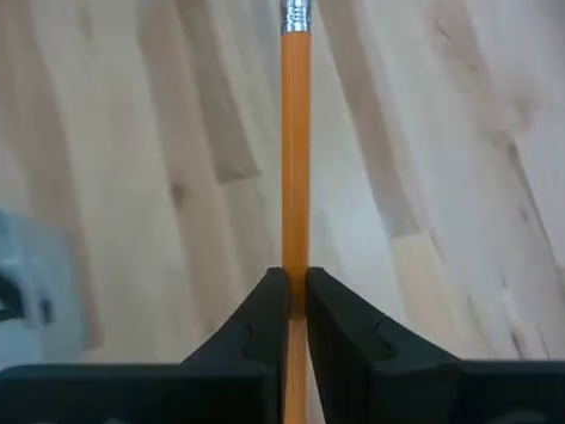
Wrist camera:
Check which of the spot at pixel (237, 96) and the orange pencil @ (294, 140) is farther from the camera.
The spot at pixel (237, 96).
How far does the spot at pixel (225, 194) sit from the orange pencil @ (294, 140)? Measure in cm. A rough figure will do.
25 centimetres.
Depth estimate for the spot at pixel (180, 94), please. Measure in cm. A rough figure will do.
36 centimetres.
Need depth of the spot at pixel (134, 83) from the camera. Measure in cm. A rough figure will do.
37 centimetres.
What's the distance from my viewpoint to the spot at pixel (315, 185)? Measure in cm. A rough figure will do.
35 centimetres.
